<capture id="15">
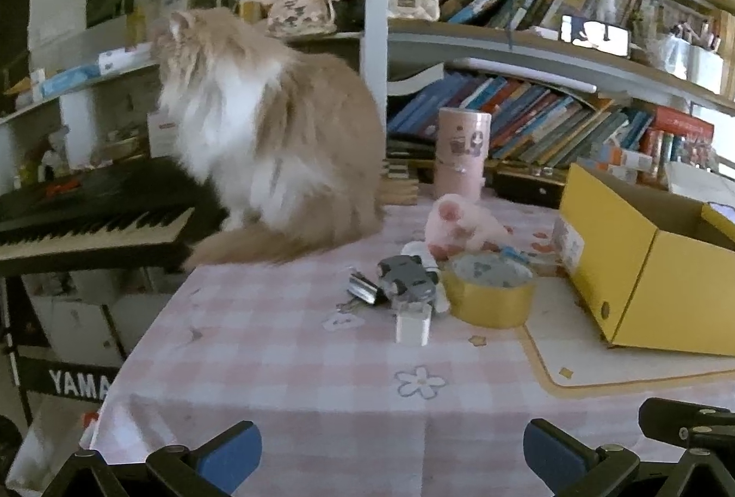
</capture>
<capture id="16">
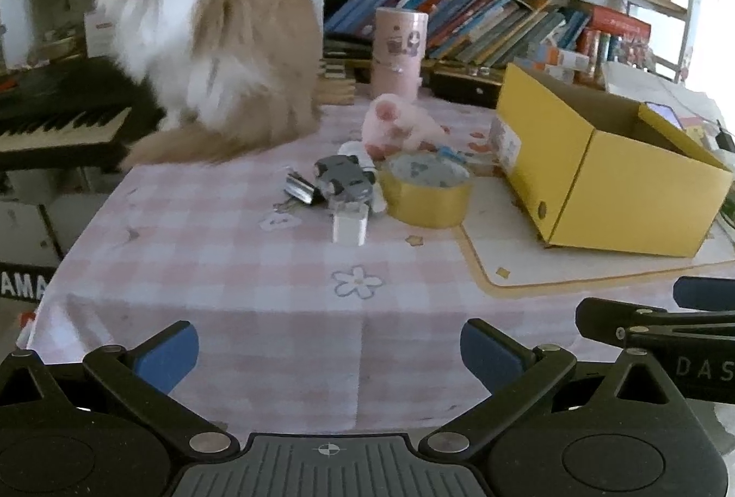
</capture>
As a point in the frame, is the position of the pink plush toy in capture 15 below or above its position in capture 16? below
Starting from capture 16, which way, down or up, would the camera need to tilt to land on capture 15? up
